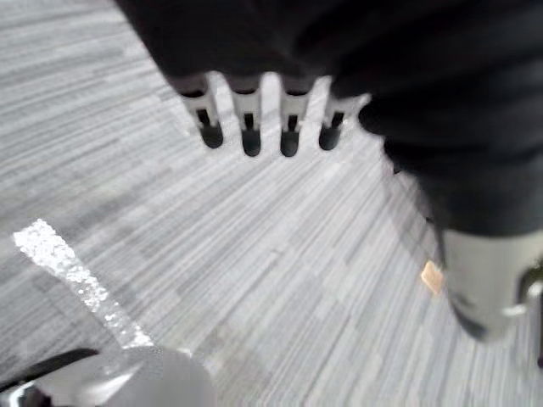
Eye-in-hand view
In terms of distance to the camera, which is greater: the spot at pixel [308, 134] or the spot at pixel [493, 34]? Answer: the spot at pixel [308, 134]
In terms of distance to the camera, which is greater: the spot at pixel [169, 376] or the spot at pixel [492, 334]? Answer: the spot at pixel [169, 376]
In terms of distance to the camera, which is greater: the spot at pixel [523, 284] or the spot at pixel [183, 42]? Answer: the spot at pixel [523, 284]
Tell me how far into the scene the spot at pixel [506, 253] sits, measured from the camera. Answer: approximately 0.09 m
